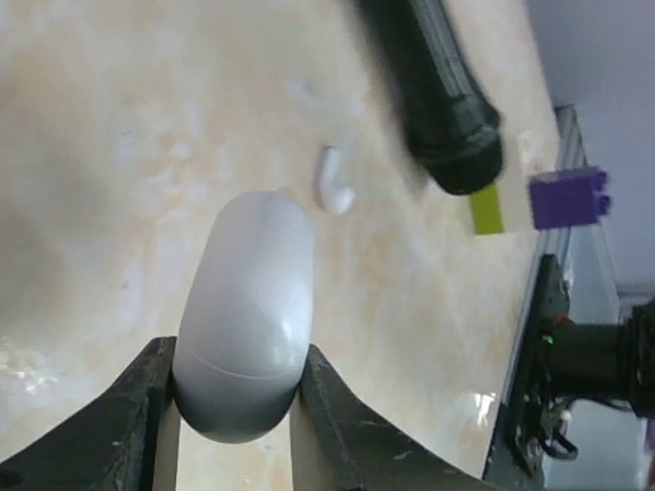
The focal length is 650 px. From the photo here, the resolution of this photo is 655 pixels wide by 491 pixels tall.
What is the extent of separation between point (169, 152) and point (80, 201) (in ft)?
0.142

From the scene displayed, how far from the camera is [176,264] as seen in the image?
0.721 feet

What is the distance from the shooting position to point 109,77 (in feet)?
0.656

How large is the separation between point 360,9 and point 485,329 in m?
0.246

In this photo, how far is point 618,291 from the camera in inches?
36.35

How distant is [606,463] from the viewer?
2.575 ft

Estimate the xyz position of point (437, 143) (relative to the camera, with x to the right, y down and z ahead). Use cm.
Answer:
(5.8, -5.5, 36.8)

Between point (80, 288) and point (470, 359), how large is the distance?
0.327 meters

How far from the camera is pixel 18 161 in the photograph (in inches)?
6.67

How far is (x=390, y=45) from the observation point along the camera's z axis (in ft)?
1.134

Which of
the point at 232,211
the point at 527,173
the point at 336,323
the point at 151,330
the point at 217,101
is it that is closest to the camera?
the point at 232,211

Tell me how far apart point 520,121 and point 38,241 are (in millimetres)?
496

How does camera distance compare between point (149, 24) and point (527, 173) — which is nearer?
point (149, 24)

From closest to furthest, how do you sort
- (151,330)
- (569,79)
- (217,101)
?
(151,330), (217,101), (569,79)

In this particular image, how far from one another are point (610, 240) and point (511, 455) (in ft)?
1.495

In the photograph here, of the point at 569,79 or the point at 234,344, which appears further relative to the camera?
the point at 569,79

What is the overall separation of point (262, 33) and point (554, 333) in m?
0.392

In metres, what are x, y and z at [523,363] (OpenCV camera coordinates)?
(0.153, 0.095, 0.540)

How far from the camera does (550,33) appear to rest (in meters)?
0.713

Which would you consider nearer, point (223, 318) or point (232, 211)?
point (223, 318)

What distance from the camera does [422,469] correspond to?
0.261 ft

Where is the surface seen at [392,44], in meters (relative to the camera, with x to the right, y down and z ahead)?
(0.031, -0.102, 0.346)

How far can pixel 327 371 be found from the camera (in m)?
0.121
